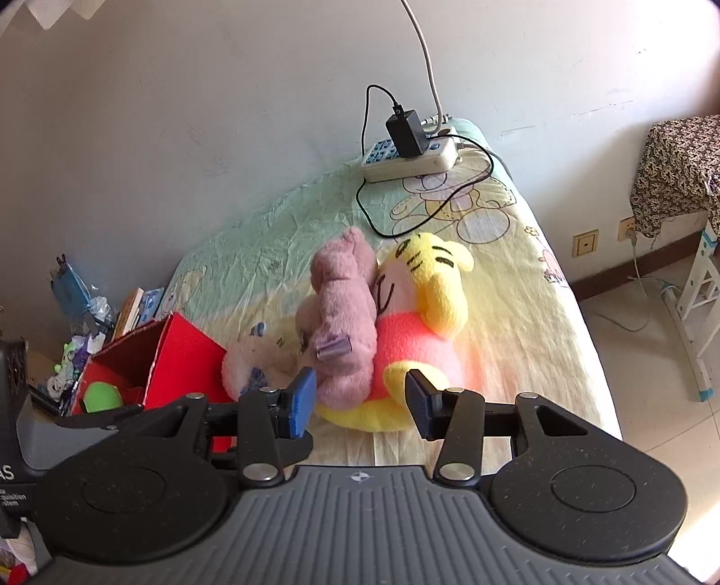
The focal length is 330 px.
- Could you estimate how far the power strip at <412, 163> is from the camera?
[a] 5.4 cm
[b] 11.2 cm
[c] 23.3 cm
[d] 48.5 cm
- d
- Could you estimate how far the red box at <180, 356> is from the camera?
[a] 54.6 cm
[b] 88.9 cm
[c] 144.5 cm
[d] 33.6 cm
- d
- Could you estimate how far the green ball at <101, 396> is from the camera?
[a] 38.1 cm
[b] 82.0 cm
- a
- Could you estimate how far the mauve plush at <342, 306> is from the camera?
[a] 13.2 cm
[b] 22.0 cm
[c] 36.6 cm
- b
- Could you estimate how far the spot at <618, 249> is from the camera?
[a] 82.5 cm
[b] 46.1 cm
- a
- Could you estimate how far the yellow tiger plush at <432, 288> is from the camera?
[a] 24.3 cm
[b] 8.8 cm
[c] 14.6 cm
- a
